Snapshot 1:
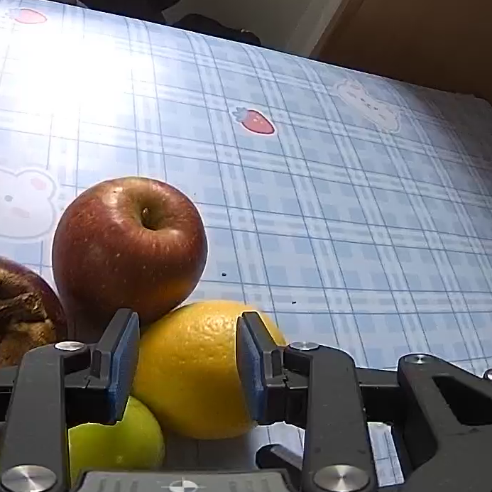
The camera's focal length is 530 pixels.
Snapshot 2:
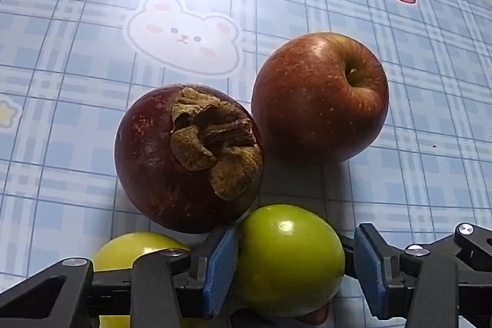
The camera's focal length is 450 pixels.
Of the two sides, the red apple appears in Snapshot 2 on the right.
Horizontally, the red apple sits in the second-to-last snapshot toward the left.
